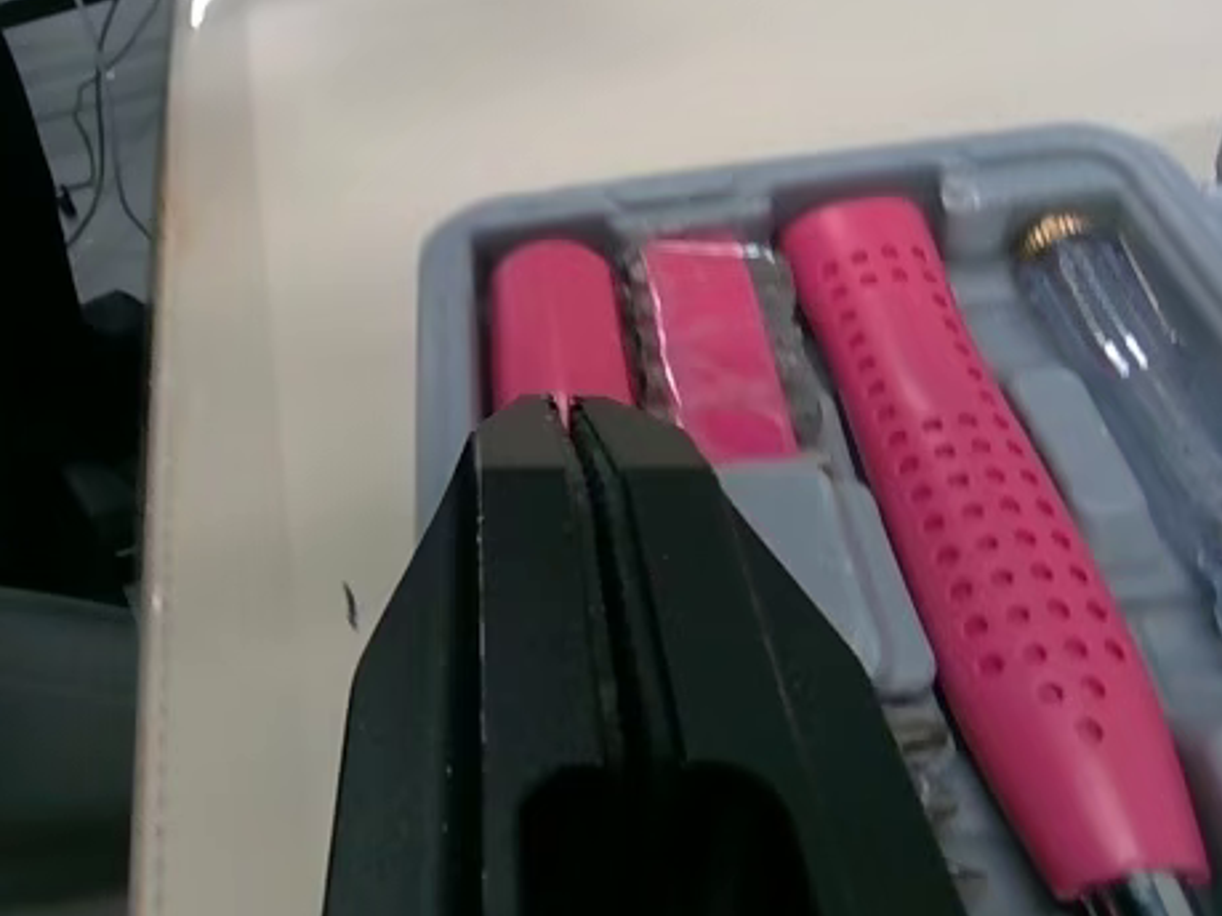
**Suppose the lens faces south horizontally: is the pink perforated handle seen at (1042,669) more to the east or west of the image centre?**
West

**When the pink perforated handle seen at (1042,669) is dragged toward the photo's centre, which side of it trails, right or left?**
Right

